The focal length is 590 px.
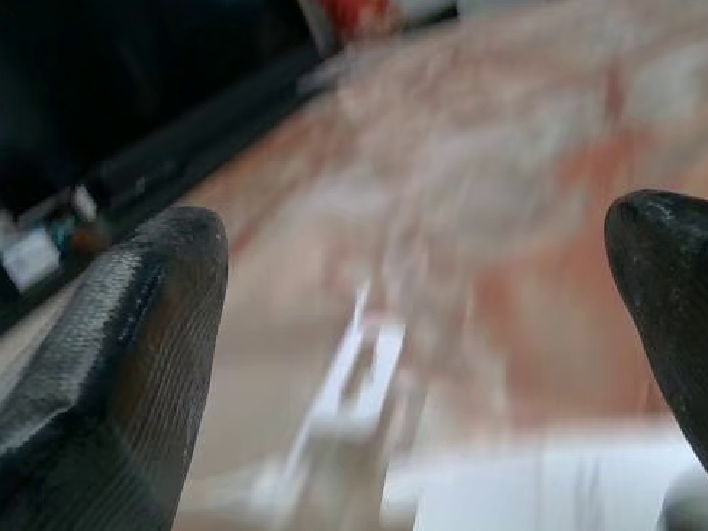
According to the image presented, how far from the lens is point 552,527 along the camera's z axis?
11.8 cm

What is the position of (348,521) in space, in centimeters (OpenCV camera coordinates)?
(-0.2, 7.8, 17.8)

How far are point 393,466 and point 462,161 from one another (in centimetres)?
23.5

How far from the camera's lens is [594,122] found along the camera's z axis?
13.75 inches

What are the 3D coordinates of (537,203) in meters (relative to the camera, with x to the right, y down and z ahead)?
(0.091, -0.031, 0.294)

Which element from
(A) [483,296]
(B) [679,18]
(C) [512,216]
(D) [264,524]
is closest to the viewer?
(D) [264,524]

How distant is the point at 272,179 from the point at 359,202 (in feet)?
0.467

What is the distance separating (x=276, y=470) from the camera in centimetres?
20.7

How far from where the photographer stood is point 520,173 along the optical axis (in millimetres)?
330

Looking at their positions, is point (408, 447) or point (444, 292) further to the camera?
point (444, 292)

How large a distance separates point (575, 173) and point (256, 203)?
247 mm

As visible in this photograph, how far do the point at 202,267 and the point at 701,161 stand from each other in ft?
0.867

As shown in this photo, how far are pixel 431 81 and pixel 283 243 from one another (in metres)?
0.277

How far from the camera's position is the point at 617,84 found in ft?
1.258

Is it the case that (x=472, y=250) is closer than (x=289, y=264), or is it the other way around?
(x=472, y=250)

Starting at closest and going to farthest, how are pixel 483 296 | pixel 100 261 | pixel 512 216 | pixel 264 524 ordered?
pixel 100 261, pixel 264 524, pixel 483 296, pixel 512 216

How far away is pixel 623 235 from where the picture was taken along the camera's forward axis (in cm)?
9.4

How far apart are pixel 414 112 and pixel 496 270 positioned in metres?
0.280

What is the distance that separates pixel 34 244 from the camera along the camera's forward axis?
1060mm

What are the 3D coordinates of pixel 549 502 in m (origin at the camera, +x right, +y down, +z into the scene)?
(0.041, 0.050, 0.123)

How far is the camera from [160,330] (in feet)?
0.220

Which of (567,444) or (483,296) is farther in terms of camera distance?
(483,296)

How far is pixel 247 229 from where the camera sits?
16.66 inches
